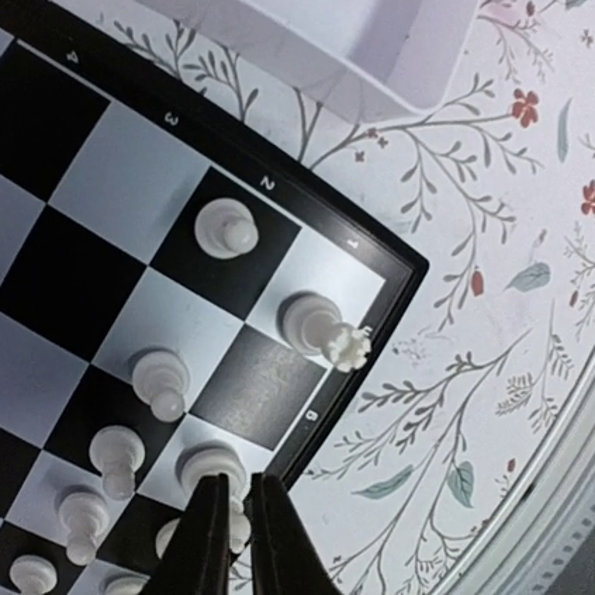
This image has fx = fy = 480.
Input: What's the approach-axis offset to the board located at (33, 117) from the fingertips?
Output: ~5.4 centimeters
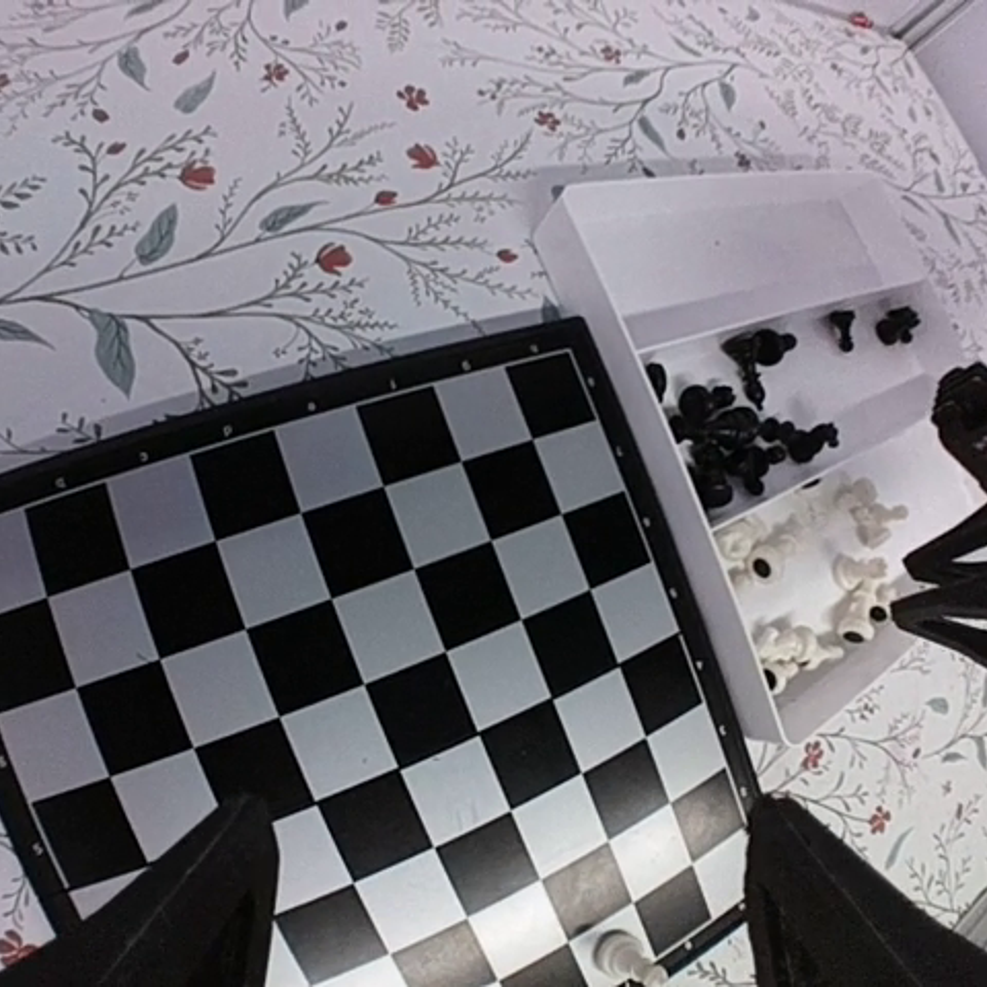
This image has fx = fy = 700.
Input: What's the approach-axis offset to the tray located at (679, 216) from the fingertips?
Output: ~32.1 centimeters
